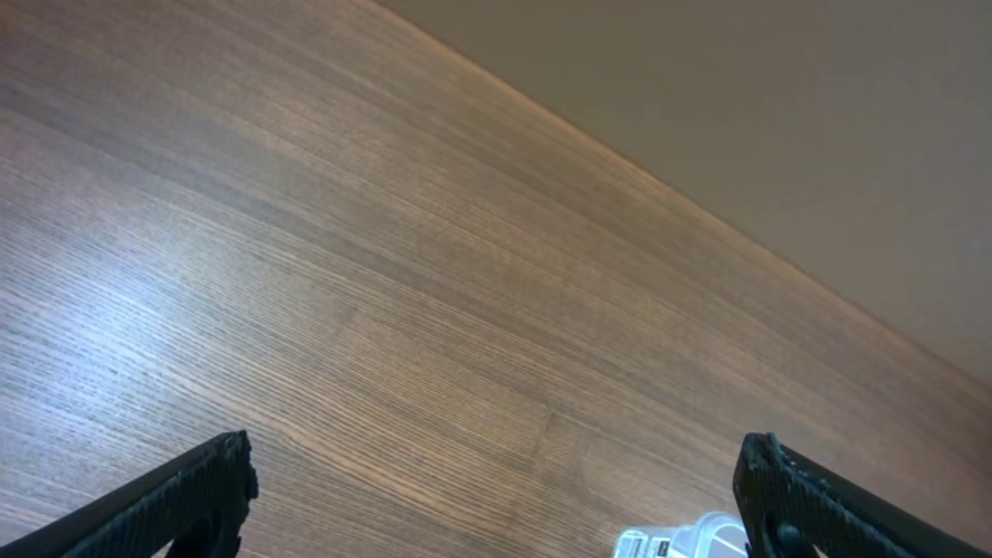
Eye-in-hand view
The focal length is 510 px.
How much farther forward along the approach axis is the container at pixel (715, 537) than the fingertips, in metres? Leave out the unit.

0.116

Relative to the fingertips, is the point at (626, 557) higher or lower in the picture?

lower

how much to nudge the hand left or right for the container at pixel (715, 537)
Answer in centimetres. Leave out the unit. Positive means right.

12.2

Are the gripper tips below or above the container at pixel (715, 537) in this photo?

above

